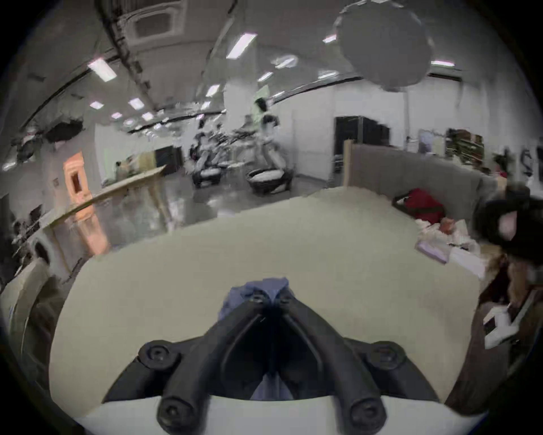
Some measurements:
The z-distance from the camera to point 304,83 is 6.69 metres.
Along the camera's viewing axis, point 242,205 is 2.39 metres out.
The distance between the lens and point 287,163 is 3.71 metres.
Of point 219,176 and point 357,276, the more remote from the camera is point 219,176.
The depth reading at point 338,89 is 5.33 metres.
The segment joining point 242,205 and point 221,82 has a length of 6.14 metres.
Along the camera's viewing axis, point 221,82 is 4.87 metres out.
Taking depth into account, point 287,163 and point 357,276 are 3.61 metres apart.
